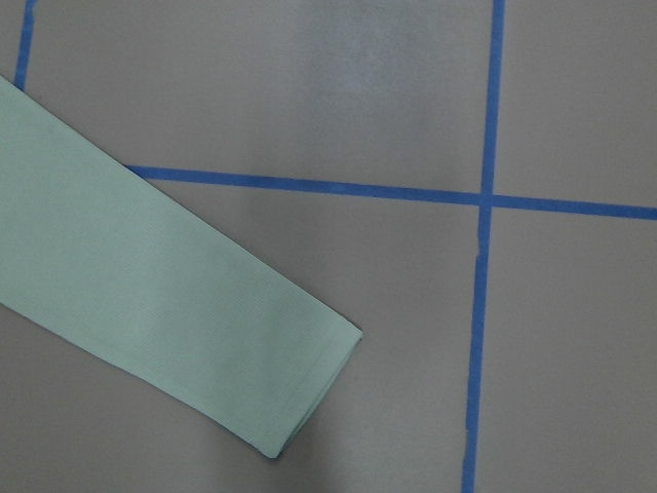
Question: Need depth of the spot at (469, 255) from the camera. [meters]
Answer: Approximately 0.383 m.

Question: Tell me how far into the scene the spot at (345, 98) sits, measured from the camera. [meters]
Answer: It's roughly 0.394 m from the lens.

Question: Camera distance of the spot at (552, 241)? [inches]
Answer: The camera is 15.0 in from the spot at (552, 241).

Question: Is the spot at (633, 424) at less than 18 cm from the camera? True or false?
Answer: False

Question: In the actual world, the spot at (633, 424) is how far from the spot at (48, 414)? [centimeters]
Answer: About 47.0 cm.

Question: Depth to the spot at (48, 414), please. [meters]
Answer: It's 0.388 m away.

